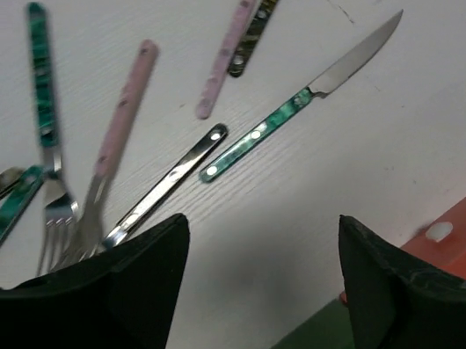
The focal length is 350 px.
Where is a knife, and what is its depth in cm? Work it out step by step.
Pixel: (356, 58)
Opposite edges: (202, 181), (395, 27)
Apparent span = sqrt((395 - 202)^2 + (181 - 27)^2) = 247 px
Physical span: about 21.9 cm
Depth = focal length * physical span / apparent span = 350 * 21.9 / 247 = 31.0 cm
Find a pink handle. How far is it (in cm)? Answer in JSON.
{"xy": [243, 13], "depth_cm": 28.9}
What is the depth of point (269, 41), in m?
0.29
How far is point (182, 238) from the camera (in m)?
0.14
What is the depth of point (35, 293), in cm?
6.6
